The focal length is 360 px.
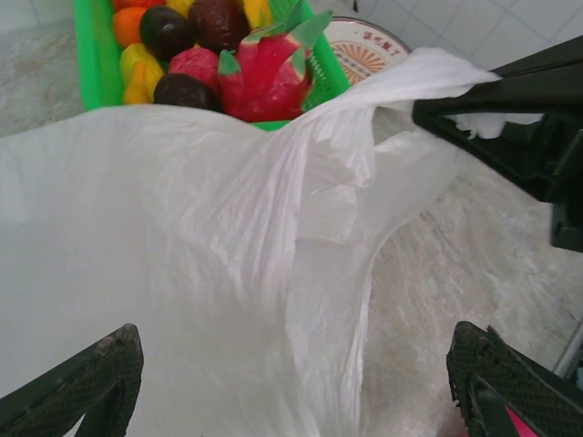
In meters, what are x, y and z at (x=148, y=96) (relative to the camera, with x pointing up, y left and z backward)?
(0.129, 0.149, -0.372)

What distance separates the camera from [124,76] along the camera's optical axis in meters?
0.398

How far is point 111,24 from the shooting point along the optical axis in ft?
1.456

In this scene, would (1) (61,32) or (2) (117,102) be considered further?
(1) (61,32)

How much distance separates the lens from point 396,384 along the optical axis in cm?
34.3

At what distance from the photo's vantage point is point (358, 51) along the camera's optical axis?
22.90 inches

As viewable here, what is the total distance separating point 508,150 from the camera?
0.176m

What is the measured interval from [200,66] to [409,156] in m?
0.283

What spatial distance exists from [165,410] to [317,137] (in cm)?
24.7

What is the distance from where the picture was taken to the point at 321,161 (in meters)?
0.177

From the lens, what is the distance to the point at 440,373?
0.358 m

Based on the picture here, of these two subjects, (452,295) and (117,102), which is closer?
(117,102)

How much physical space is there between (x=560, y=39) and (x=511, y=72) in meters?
0.502

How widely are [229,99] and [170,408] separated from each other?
28.5 cm

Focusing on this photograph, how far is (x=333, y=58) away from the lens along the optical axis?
408 millimetres

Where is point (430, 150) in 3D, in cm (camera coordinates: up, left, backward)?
(3.8, -7.6, -19.3)

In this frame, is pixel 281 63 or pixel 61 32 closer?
pixel 281 63
